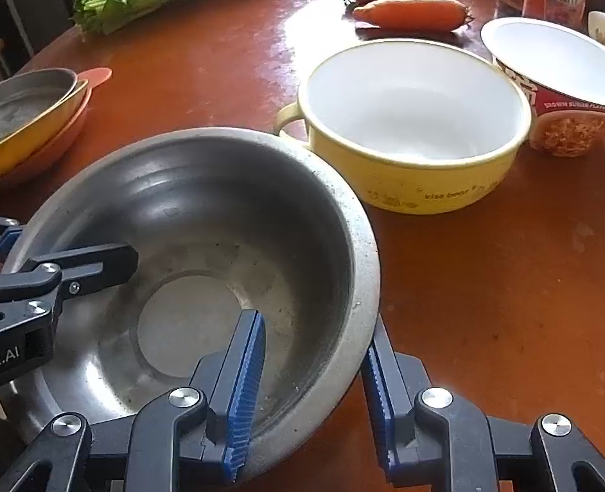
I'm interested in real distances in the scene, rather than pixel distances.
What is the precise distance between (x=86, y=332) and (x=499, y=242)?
7.67 inches

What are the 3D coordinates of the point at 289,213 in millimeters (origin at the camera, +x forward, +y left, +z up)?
(158, 5, 13)

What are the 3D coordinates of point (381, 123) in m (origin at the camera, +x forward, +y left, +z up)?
(0.219, -0.045, 0.070)

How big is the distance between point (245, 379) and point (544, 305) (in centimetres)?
13.4

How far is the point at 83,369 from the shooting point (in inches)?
5.56

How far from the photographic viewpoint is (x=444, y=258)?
0.565 feet

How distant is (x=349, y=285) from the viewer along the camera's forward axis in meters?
0.116

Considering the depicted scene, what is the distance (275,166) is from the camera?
0.512 feet

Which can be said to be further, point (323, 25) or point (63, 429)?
point (323, 25)

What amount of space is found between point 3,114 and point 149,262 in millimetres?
236

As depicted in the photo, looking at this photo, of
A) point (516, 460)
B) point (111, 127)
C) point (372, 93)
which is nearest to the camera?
point (516, 460)

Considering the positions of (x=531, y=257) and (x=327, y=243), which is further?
(x=531, y=257)

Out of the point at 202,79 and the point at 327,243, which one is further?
the point at 202,79

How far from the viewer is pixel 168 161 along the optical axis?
0.168m

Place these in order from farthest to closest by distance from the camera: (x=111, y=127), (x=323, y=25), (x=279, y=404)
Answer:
(x=323, y=25) > (x=111, y=127) > (x=279, y=404)

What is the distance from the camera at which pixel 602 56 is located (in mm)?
195

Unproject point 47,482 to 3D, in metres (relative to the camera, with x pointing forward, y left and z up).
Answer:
(0.059, 0.053, -0.050)

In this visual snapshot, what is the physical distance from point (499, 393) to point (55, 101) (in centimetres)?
34.7

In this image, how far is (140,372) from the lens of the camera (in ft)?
0.490

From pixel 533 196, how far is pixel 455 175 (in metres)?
0.080

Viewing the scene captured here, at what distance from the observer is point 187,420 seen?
7.8 cm

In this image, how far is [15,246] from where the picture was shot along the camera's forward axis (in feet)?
0.447

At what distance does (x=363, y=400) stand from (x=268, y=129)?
0.169 metres
